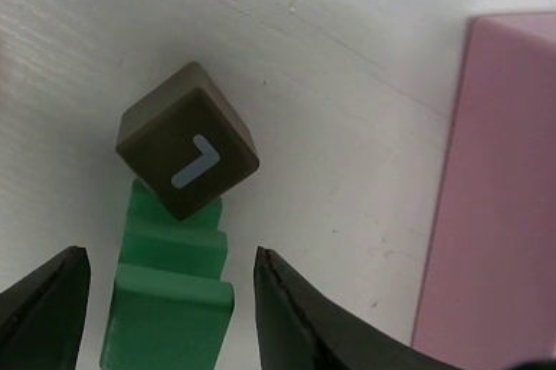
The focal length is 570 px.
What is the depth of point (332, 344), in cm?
8.5
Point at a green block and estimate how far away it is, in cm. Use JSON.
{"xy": [170, 318], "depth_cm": 14.0}
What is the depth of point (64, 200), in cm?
19.0
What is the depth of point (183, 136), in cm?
15.0
